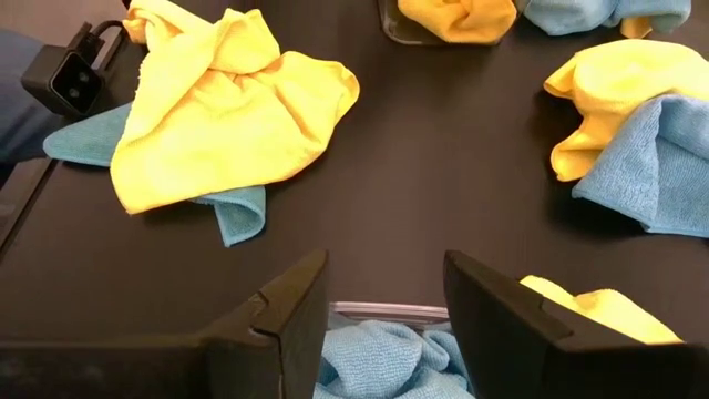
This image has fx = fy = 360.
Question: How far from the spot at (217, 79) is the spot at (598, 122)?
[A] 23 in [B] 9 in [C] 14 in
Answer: [C] 14 in

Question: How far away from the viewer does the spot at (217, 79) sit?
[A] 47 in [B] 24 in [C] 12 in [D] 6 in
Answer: [C] 12 in

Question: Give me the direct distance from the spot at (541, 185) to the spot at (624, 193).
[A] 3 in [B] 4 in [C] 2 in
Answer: [A] 3 in

